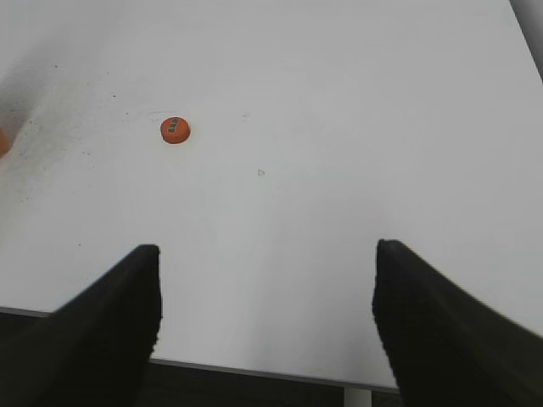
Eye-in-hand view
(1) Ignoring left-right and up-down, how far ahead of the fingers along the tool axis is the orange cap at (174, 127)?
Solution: About 12.6 in
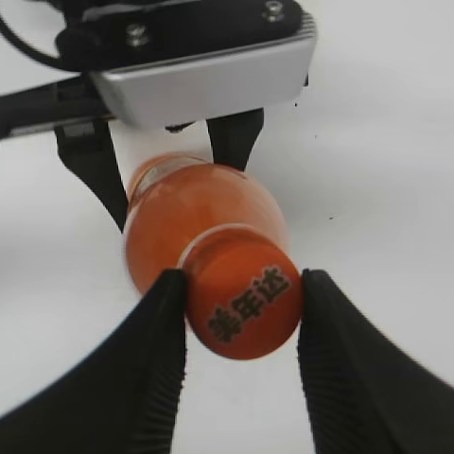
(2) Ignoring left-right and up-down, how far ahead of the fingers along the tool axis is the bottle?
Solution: About 1.1 in
